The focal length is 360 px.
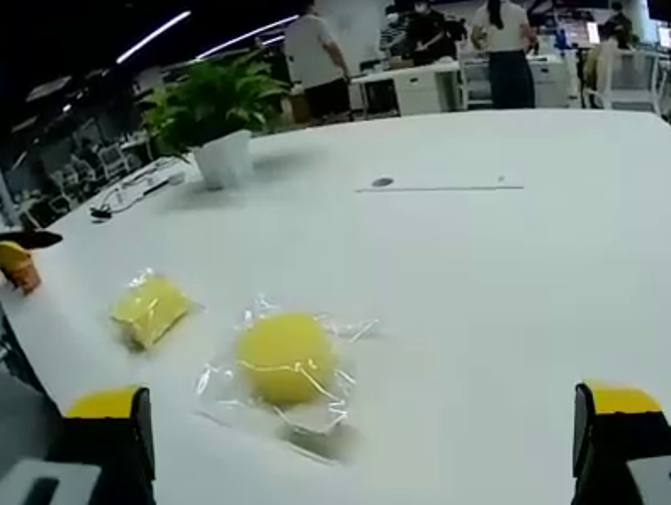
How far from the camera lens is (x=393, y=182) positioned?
0.620 meters

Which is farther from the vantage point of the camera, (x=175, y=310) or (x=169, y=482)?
(x=175, y=310)

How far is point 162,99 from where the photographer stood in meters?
0.747

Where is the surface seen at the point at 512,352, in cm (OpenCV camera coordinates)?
(13.8, 8.1, 25.1)

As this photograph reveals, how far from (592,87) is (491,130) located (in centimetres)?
202.8

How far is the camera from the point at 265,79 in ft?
2.639

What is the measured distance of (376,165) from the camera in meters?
0.722

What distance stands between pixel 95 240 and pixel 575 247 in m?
1.071

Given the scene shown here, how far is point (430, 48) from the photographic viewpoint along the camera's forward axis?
10.403 feet

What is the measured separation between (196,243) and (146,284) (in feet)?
0.646

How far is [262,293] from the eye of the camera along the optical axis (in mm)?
422

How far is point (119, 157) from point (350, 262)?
606.9 cm

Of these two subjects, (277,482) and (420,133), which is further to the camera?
(420,133)

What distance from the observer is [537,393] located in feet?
0.697

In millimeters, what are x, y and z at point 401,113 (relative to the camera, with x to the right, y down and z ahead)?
(586, -1256, 3014)

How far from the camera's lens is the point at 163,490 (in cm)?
21.1

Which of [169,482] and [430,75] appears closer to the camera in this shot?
[169,482]

